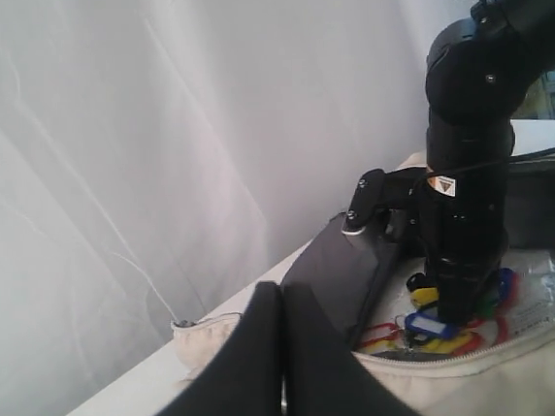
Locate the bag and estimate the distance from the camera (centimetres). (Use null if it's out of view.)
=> (509, 396), 23.2 cm
